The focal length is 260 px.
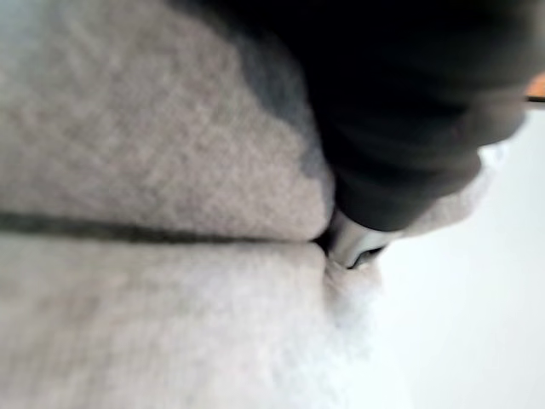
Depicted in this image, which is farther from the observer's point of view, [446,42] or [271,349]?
[271,349]

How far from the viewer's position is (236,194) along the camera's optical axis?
0.065 meters

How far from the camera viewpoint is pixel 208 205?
0.063m

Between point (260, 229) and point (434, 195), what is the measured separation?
1.83 inches

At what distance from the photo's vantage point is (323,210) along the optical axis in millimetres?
74

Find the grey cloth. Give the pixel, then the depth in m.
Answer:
(154, 170), 0.055 m

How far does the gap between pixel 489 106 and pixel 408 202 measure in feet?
0.086

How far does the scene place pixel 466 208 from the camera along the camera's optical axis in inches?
3.03

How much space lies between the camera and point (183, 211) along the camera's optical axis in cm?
6.2

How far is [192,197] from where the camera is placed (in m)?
0.061

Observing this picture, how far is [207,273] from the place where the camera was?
65 millimetres

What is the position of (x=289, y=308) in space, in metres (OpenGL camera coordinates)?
(0.003, -0.028, -0.072)

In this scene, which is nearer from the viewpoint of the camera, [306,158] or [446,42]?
[446,42]

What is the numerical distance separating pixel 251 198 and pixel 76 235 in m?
0.039

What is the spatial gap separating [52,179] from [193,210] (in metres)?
0.027

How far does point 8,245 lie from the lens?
47mm

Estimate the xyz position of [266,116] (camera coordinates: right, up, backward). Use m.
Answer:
(-0.003, 0.022, -0.061)
